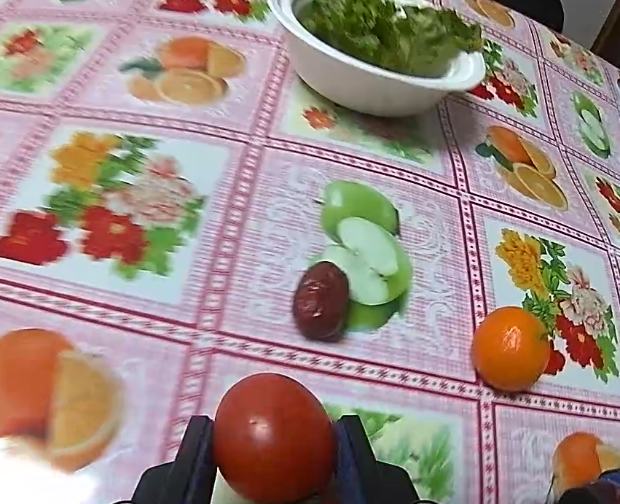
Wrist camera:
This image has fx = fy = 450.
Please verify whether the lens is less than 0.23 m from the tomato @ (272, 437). Yep.
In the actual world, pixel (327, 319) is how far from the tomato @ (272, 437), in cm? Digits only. 7.3
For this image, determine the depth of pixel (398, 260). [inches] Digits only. 8.3
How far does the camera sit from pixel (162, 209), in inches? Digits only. 7.8
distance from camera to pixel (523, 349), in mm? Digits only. 165
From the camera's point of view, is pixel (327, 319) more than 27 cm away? Nope.
